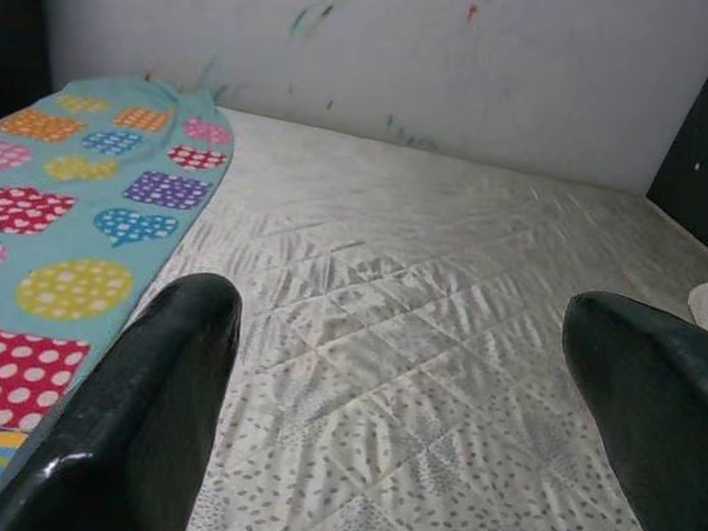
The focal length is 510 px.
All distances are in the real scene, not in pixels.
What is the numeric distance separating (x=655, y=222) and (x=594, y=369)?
1551mm

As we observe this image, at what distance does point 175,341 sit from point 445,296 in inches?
31.04

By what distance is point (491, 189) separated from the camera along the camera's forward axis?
4.471 ft

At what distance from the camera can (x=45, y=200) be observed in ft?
2.764

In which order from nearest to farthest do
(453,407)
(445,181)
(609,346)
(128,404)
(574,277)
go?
(128,404) < (609,346) < (453,407) < (574,277) < (445,181)

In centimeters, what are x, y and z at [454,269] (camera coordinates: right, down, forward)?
(18.4, 0.9, 92.5)

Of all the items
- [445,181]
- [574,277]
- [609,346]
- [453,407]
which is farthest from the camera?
[445,181]

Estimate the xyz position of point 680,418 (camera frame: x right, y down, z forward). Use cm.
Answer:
(4.3, 2.0, 6.5)

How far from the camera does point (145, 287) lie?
0.704 metres

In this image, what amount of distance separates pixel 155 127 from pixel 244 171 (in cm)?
26.1

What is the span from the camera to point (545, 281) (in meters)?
0.967

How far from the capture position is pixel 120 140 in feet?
3.610

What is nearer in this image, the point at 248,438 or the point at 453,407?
the point at 248,438

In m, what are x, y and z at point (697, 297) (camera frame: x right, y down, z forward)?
(0.678, 0.063, 0.984)

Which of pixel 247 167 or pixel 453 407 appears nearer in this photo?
pixel 453 407

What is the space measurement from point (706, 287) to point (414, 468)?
782 millimetres

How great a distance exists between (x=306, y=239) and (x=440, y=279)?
0.808ft

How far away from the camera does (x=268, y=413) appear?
558 millimetres

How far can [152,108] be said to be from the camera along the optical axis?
1287mm

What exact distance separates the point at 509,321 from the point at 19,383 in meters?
0.659

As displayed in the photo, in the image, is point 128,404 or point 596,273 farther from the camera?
point 596,273

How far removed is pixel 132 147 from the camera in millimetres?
1084

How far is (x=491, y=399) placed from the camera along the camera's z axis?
0.646 meters
